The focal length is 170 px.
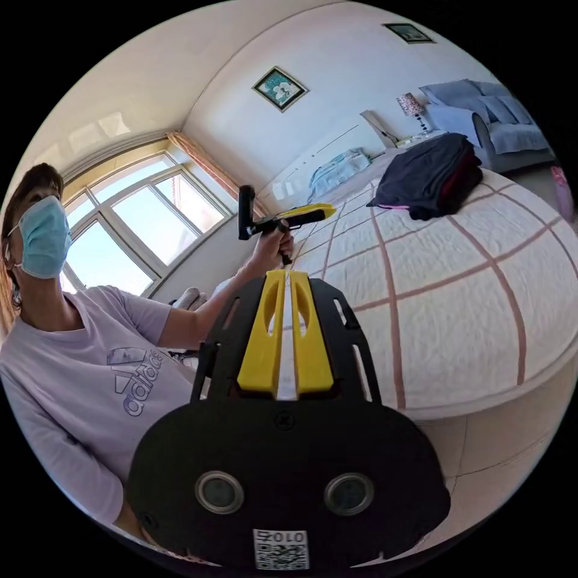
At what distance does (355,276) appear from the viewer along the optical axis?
374mm

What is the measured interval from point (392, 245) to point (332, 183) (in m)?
1.561

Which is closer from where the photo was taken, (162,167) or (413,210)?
(413,210)

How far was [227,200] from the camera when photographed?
230.0cm

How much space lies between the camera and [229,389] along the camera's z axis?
5.7cm

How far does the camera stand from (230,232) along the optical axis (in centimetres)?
208.4

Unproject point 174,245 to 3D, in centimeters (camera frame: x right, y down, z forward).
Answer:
(-137.0, -58.4, 171.5)

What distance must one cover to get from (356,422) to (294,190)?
2.536m

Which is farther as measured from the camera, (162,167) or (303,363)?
(162,167)

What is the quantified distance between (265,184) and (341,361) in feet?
9.069

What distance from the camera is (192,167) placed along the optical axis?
1.997 metres

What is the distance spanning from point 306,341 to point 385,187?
0.643 metres

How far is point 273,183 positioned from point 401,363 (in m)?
2.628

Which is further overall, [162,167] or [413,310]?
[162,167]

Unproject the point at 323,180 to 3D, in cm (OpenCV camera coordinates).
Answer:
(37.6, -121.4, 154.8)

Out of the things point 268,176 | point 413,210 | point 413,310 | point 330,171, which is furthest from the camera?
point 268,176

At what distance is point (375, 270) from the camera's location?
13.37 inches

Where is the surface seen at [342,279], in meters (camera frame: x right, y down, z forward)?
(0.134, -0.035, 0.397)

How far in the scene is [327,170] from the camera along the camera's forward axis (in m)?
1.490

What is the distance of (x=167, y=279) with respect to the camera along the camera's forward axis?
145.5 cm

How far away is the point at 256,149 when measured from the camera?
1.841 metres

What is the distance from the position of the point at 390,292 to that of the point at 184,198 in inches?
109.26

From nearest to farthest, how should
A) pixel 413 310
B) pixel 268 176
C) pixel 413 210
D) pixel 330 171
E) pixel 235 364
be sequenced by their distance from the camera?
pixel 235 364, pixel 413 310, pixel 413 210, pixel 330 171, pixel 268 176
